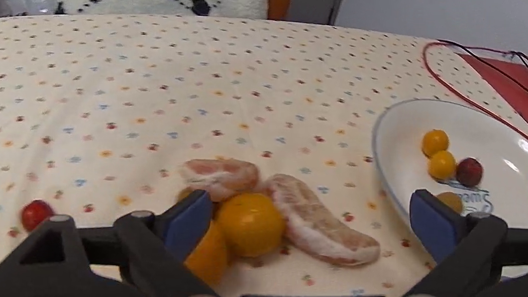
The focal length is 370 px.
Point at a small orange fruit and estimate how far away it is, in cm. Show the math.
Pixel: (251, 223)
Opposite edges: (237, 195), (266, 253)
Apparent size = √((266 - 237)² + (253 - 195)²) = 65 px
Physical size ≈ 3.7 cm
Distance from the camera = focal length · physical size / apparent size = 370 · 3.7 / 65 = 21.1 cm
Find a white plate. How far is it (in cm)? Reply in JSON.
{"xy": [522, 187], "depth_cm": 31.3}
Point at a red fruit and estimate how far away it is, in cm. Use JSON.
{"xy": [36, 211], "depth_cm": 16.6}
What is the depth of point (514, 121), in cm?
44.6
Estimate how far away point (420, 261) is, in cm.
23.7
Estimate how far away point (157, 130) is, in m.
0.278
